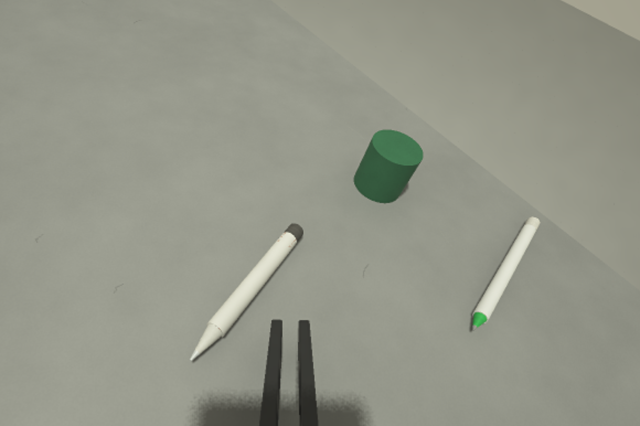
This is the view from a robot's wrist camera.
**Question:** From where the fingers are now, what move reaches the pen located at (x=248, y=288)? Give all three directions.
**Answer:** It's 1.9 cm to the left, 1.6 cm up and 1.3 cm forward.

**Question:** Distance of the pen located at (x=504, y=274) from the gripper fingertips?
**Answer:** 13.4 cm away.

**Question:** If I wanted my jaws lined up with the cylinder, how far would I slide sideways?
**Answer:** Close to 5.6 cm to the right.

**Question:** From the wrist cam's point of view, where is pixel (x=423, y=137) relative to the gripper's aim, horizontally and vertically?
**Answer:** Move 10.4 cm to the right and 8.3 cm up.

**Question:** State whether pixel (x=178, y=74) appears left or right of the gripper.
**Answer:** Pixel (x=178, y=74)? left.

